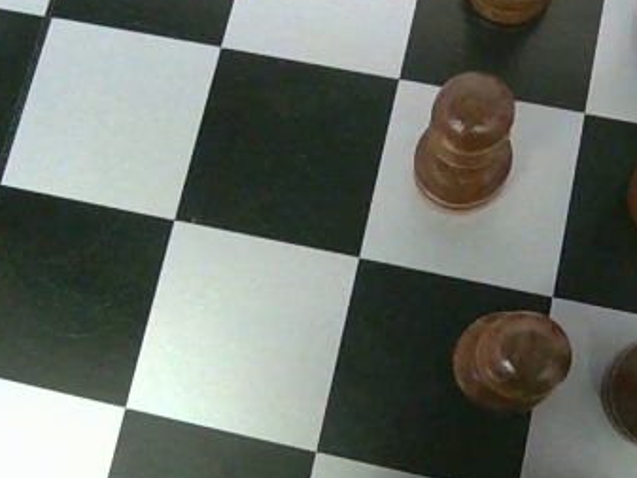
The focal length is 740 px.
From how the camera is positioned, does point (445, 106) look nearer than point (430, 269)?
Yes

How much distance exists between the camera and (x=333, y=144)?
12.6 cm

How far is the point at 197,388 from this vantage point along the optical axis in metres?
0.12

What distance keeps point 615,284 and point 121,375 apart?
81mm

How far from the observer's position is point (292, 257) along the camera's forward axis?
0.12m

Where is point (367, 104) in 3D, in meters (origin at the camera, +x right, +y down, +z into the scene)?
(0.009, -0.023, 0.127)

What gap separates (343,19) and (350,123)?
19 mm

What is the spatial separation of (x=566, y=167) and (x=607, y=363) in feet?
0.11

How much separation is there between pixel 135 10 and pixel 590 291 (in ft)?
0.30

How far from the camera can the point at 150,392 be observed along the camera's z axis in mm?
121

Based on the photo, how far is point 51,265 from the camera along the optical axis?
128mm

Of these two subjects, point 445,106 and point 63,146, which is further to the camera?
point 63,146

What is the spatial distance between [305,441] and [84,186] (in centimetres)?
5.7

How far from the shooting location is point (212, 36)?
0.437ft

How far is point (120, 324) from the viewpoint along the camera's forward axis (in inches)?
4.88

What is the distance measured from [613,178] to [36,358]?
3.91 inches

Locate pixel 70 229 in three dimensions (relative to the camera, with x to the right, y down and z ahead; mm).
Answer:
(-42, -1, 129)

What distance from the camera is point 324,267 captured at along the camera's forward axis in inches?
4.79

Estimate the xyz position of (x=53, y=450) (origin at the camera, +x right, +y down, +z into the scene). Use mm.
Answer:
(-43, 34, 121)

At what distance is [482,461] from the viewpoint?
4.40 inches
